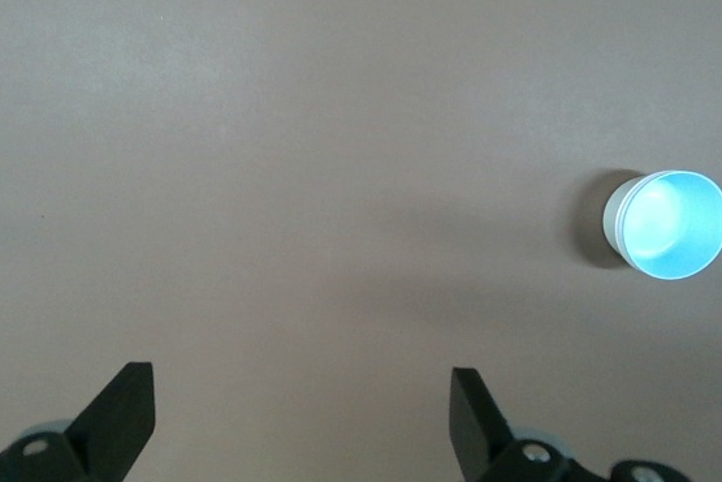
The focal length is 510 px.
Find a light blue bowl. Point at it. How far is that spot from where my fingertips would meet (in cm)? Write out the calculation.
Where the fingertips would meet: at (302, 395), depth ≈ 16.4 cm
Light blue bowl: at (666, 218), depth ≈ 57.9 cm
Forward = object depth - fingertip depth = 57.9 - 16.4 = 41.5 cm
Right of the fingertips ≈ 39.5 cm
Down from the fingertips ≈ -4.7 cm
Total distance = √(forward² + right² + down²) = √(41.5² + 39.5² + (-4.7)²) = 57.5 cm
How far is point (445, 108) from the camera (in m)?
0.569
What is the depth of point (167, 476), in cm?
61.7
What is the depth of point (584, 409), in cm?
62.6
